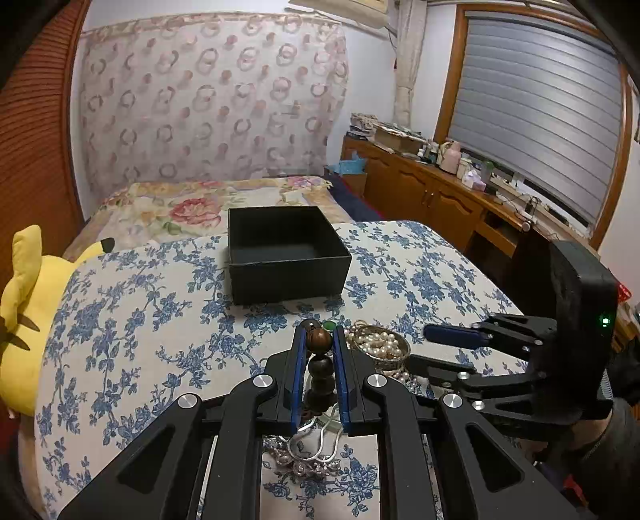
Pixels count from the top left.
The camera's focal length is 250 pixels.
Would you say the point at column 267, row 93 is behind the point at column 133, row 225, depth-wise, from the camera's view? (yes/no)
yes
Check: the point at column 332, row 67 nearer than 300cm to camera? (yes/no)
yes
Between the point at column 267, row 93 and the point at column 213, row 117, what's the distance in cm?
47
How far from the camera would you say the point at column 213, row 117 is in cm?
153
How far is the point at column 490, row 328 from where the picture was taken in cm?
17
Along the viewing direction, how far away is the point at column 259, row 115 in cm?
168
